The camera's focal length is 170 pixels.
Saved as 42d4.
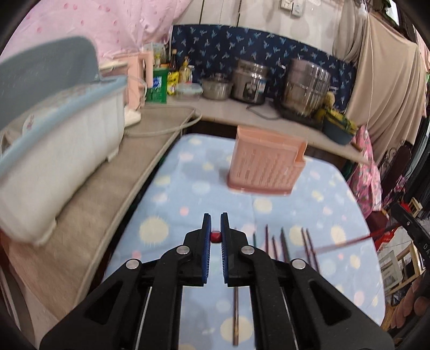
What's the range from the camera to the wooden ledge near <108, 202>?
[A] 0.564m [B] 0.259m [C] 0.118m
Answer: B
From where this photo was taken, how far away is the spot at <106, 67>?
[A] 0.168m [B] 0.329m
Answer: B
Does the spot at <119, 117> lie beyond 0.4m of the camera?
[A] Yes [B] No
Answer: B
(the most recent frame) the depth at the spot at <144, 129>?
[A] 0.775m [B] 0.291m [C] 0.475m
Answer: C
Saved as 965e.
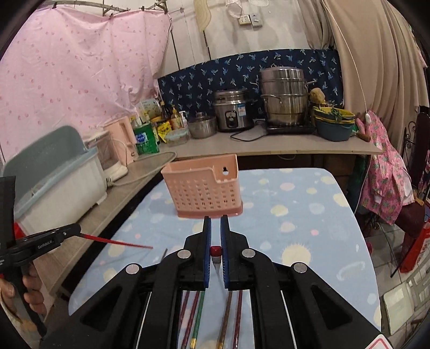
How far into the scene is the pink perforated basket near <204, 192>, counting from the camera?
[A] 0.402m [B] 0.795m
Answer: A
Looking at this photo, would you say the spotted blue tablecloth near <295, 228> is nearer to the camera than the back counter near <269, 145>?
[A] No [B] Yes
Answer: B
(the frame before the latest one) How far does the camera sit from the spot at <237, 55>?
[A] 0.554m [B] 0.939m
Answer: B
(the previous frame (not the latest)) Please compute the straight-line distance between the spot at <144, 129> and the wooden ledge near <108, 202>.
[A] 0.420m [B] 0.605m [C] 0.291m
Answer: C
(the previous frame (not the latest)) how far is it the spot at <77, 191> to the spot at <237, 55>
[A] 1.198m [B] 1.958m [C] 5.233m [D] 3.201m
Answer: A
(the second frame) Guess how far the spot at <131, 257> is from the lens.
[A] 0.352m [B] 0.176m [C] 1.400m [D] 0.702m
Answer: A
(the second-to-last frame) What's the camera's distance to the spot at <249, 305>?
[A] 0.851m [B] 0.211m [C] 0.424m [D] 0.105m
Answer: B
